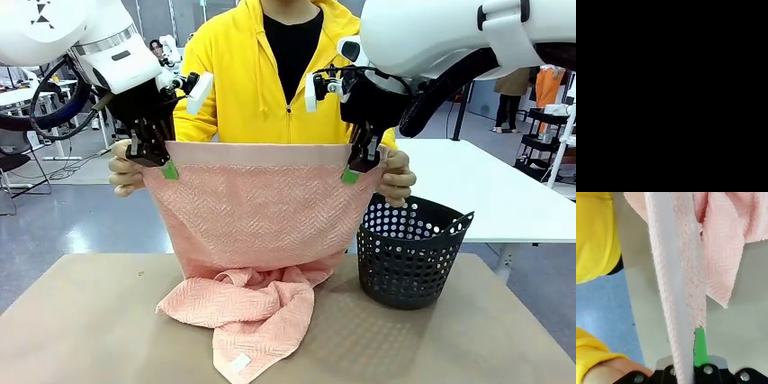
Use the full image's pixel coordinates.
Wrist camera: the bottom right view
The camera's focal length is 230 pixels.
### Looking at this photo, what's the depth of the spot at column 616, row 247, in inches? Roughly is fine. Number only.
25

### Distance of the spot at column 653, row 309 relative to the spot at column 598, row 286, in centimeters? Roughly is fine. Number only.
135

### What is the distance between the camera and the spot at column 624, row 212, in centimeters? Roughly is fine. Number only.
56

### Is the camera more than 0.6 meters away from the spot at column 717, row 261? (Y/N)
N.

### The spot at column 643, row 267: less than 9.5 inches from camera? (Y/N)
N.

